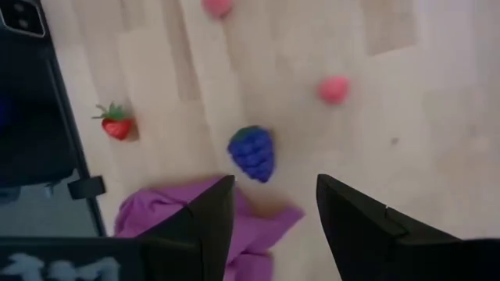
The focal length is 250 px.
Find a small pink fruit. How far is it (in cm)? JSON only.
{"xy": [333, 86], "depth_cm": 24.9}
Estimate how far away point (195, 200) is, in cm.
7.9
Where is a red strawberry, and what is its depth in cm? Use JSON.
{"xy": [117, 123], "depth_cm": 30.0}
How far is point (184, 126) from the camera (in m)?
0.311
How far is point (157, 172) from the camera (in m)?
0.329
